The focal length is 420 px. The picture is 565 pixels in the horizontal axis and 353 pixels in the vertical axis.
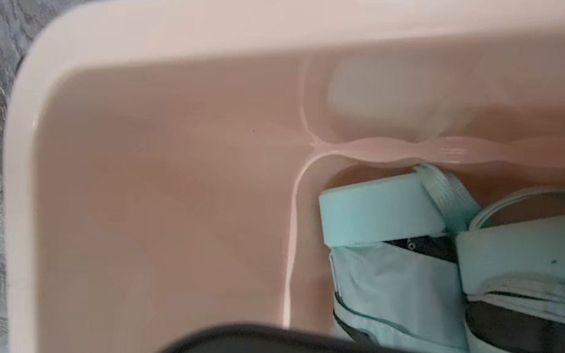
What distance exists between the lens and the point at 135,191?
0.417 ft

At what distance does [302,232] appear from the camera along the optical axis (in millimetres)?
188

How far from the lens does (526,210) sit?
0.139 m

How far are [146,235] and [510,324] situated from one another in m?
0.123

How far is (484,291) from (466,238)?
0.063 ft

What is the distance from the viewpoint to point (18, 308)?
0.366ft

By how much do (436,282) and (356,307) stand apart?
0.034m

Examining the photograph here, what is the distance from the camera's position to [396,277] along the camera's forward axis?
154 millimetres

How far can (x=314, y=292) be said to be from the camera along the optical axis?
0.184 metres

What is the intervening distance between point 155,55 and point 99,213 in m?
0.051

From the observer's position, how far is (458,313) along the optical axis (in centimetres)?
14.8

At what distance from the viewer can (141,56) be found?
0.294ft

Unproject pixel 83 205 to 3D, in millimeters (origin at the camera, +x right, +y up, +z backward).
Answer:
(-51, -8, -117)

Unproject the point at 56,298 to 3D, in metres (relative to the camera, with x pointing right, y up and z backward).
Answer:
(-0.057, -0.031, -0.113)

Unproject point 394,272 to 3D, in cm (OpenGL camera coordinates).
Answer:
(4.4, -3.5, -15.5)

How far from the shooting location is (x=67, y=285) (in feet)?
0.377
